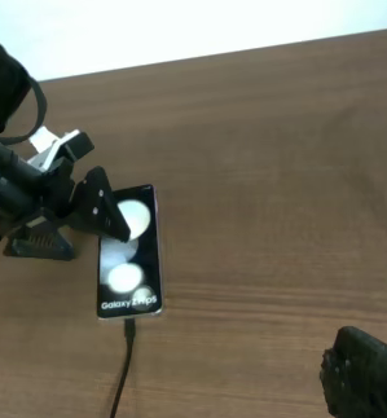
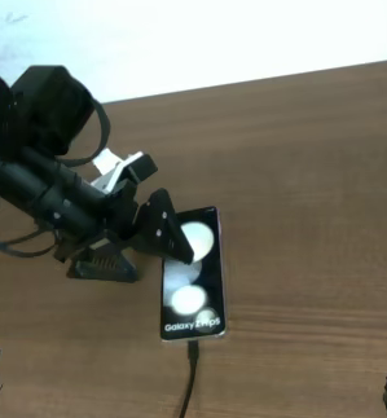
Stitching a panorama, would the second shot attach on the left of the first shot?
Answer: yes
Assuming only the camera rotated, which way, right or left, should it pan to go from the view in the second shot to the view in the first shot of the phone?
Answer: right
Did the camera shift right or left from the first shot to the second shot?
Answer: left
